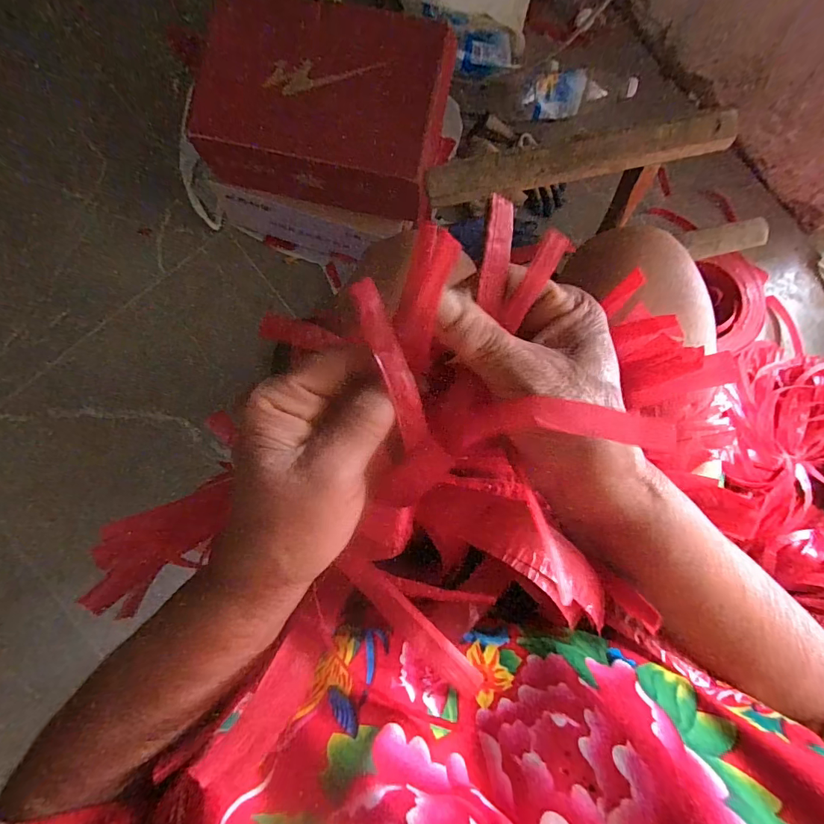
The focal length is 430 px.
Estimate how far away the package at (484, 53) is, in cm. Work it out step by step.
Edges: (456, 53), (513, 53)
Real span ≈ 9.6 cm
Apparent span = 513 - 456 = 57 px
Depth = focal length * real span / apparent span = 430 * 9.6 / 57 = 72.4 cm
